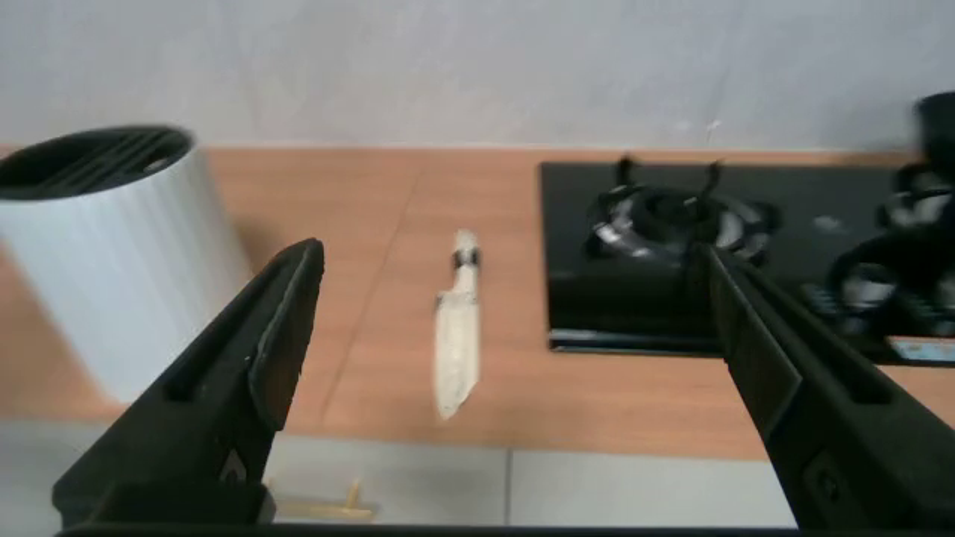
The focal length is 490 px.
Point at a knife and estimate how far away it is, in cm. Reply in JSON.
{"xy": [458, 311], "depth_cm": 49.0}
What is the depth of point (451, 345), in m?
0.457
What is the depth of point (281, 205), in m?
0.673
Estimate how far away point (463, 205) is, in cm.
67.3
